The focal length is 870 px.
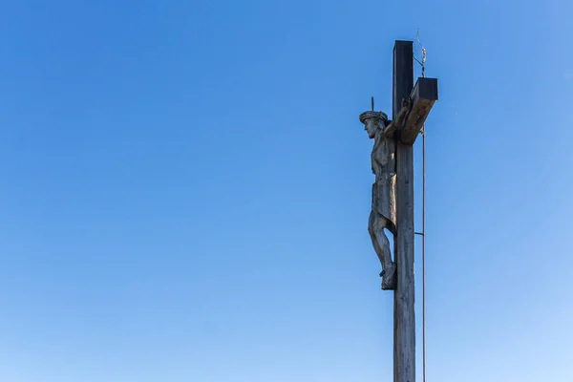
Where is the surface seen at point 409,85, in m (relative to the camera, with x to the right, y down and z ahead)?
(1.25, -1.08, 8.92)

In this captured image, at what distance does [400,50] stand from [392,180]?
4.59 feet

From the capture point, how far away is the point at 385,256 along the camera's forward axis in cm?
844

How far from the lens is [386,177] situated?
864 cm

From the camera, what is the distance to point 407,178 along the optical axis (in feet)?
28.5

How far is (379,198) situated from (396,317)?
118 centimetres

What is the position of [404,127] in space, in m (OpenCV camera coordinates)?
(1.16, -0.62, 8.59)

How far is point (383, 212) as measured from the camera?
8516mm

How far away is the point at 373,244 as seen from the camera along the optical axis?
859cm

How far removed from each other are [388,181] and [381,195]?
0.15m

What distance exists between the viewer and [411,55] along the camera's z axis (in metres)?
9.02

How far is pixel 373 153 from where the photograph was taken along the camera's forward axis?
880 cm

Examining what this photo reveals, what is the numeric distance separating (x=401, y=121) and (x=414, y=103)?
40 cm

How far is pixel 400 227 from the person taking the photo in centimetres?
850

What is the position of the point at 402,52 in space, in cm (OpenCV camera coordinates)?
(119, -143, 900)

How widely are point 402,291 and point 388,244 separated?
0.49m

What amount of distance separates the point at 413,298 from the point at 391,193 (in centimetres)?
106

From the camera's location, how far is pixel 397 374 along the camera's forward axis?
8.09m
